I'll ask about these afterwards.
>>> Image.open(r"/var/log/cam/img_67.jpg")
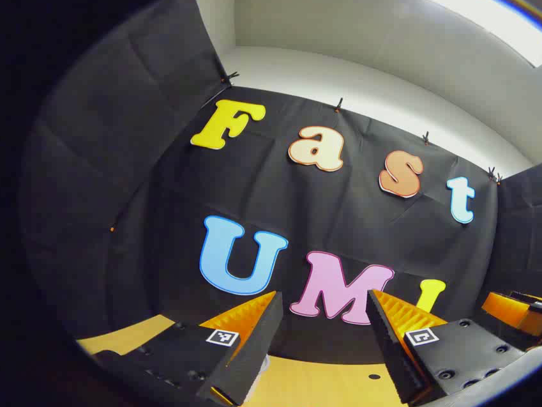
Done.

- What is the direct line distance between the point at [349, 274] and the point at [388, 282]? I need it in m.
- 0.147 m
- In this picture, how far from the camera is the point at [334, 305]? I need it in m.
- 0.565 m
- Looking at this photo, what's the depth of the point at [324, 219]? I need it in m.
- 0.653 m
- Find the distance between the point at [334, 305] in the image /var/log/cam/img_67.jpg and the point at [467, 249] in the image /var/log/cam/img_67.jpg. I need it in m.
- 0.597 m
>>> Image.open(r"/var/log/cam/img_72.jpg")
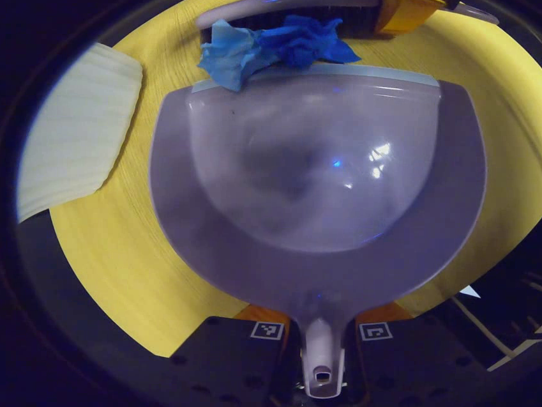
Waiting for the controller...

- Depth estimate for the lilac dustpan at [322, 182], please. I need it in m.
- 0.152 m
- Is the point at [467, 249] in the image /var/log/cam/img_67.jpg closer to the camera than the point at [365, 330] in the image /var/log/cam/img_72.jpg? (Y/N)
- N
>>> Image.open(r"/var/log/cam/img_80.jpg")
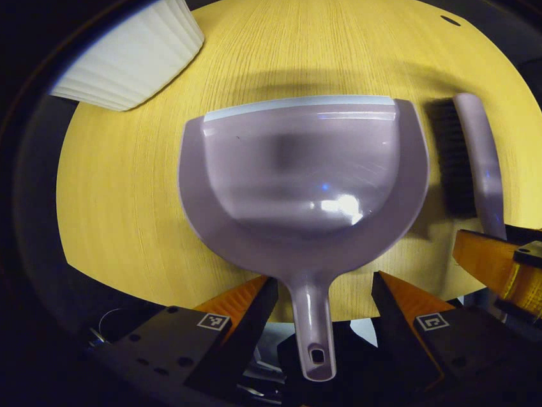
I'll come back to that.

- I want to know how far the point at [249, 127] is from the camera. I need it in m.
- 0.132 m
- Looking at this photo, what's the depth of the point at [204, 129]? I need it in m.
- 0.139 m
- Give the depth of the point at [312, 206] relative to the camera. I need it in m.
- 0.126 m
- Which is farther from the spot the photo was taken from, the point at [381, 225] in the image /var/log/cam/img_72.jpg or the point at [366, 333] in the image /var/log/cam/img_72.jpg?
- the point at [381, 225] in the image /var/log/cam/img_72.jpg
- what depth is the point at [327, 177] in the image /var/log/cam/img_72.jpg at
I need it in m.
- 0.151 m
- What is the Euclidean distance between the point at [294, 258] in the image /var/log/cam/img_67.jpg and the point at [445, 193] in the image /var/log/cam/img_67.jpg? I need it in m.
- 0.672 m
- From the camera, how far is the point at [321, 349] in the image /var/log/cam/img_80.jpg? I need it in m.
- 0.079 m
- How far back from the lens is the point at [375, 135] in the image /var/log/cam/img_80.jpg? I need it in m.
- 0.113 m
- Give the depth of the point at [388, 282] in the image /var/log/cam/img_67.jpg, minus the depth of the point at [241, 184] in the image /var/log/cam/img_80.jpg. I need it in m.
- 0.413 m
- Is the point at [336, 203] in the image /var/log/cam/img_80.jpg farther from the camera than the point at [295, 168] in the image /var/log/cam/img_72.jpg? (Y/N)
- N
